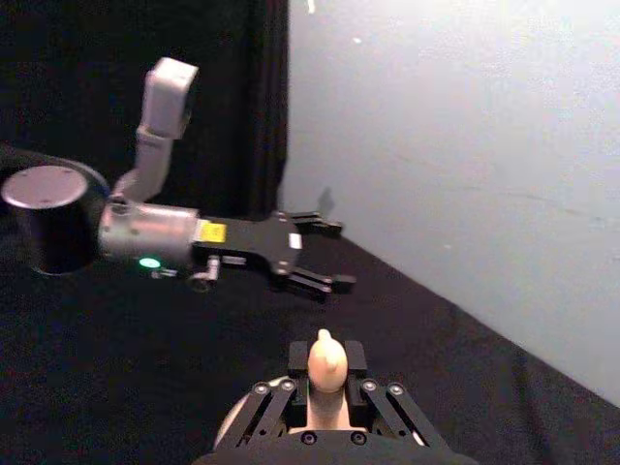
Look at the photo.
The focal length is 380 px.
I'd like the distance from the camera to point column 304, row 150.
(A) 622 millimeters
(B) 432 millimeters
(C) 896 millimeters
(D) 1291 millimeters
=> (C)
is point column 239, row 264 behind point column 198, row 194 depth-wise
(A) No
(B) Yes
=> (A)
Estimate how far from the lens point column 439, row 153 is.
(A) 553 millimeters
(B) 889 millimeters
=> (A)
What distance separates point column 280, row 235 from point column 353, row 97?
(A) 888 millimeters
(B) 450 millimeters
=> (B)
